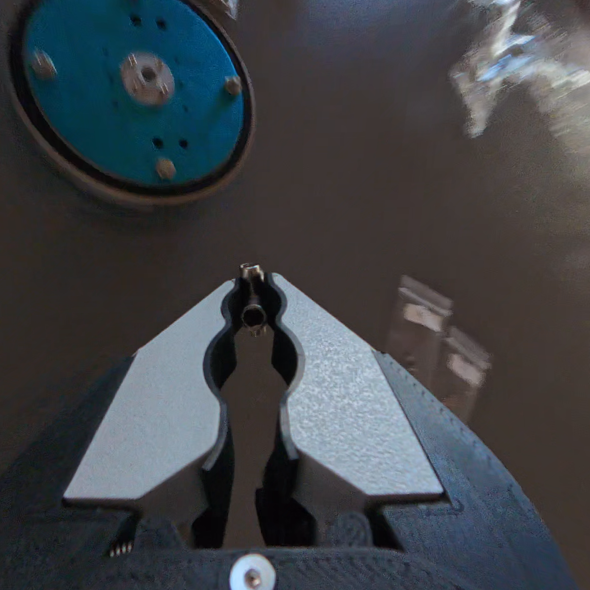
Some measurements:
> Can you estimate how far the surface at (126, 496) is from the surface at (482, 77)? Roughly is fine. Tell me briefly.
Taking depth into account, the surface at (482, 77) and the surface at (126, 496) are 12 in apart.
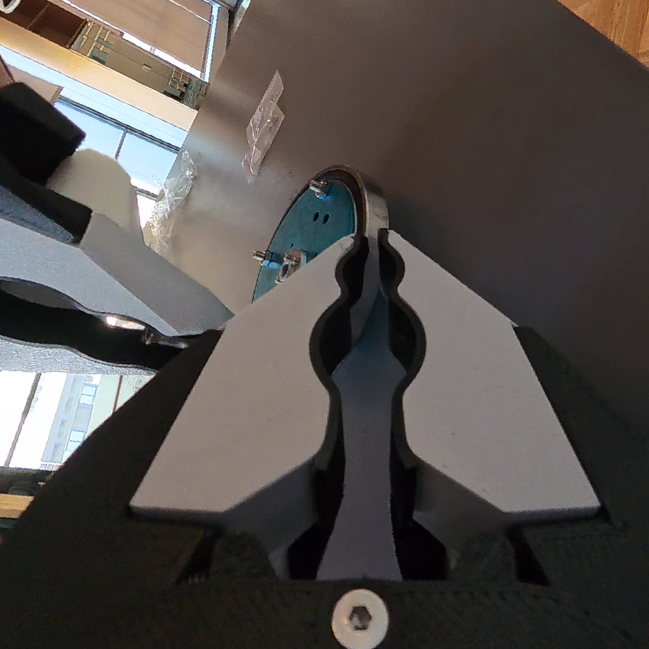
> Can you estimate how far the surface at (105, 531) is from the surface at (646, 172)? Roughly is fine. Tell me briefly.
Taking depth into account, the surface at (646, 172) and the surface at (105, 531) are 5 in apart.
